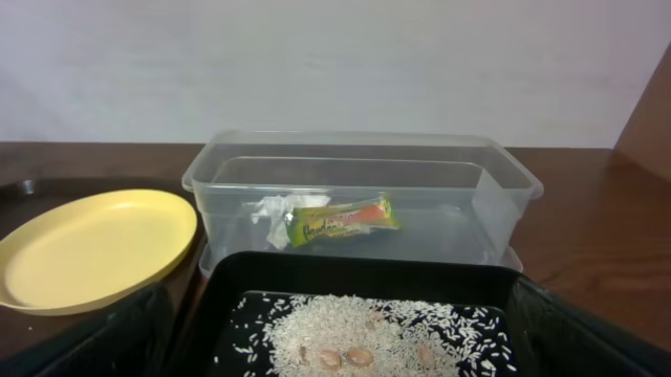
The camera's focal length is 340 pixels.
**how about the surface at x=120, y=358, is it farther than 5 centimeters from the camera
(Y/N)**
Y

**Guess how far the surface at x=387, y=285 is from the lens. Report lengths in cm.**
approx. 30.6 centimeters

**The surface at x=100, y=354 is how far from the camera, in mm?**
approx. 69 millimeters

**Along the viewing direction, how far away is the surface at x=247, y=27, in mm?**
approx. 515 millimeters

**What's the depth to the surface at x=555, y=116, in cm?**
approx. 59.9 centimeters

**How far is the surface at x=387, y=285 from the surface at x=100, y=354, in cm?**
approx. 26.2 centimeters

